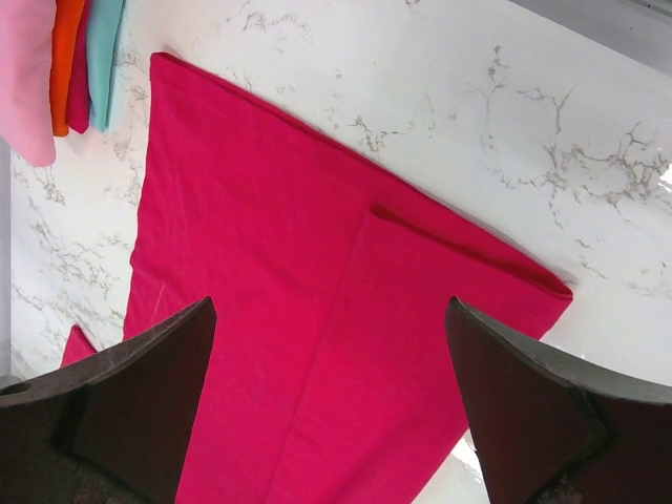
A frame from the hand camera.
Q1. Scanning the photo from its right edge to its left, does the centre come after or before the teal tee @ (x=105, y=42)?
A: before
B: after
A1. A

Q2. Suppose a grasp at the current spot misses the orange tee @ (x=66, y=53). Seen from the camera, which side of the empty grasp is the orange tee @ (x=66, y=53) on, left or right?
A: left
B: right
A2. A

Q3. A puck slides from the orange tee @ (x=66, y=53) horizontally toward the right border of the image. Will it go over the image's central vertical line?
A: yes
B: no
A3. A

